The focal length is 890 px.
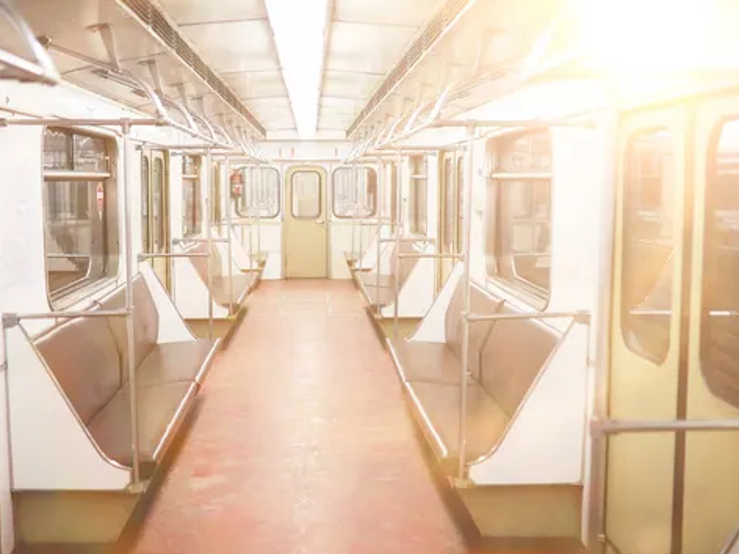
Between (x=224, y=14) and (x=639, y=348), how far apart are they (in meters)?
2.89

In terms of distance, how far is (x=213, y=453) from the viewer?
215 inches

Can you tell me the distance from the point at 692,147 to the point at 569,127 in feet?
3.87

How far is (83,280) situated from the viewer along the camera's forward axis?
5810 millimetres

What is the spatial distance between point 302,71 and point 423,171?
4.09 metres

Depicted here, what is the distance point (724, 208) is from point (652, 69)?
176 inches

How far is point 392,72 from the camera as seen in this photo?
22.2 ft

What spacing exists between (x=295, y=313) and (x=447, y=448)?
704cm

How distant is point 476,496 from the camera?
4.12 meters

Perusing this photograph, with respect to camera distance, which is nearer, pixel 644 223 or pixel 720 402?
pixel 720 402

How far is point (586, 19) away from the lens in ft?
11.9

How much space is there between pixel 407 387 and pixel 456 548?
65.3 inches

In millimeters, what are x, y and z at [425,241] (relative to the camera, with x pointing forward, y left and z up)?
(9449, -589, 374)

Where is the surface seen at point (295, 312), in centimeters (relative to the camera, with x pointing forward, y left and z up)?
(1138, 96, -45)

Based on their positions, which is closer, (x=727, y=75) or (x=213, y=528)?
(x=727, y=75)

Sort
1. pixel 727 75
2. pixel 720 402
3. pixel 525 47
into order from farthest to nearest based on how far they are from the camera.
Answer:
1. pixel 525 47
2. pixel 720 402
3. pixel 727 75

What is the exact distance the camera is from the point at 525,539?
4.14m

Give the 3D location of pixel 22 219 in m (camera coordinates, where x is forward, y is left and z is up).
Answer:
(3.98, 1.57, 0.26)

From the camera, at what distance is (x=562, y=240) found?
4.52m

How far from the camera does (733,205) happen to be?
6.01 m

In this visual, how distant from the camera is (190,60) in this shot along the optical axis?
5.91 metres

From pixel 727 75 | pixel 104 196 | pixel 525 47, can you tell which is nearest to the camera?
pixel 727 75

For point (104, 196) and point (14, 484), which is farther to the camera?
point (104, 196)
